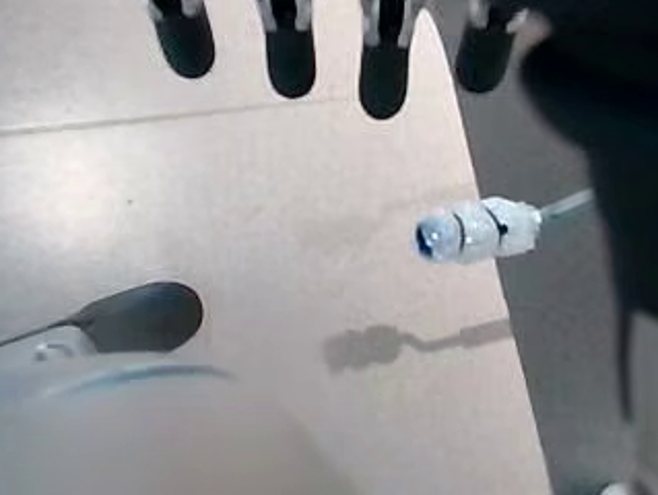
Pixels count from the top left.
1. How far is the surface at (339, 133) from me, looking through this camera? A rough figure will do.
0.70 meters
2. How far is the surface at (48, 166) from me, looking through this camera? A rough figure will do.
0.61 meters
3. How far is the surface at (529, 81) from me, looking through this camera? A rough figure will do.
0.08 meters
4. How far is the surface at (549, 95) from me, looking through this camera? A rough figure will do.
0.07 meters
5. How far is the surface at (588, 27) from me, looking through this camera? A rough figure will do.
0.07 meters
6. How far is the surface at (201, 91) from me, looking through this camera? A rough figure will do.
0.66 meters
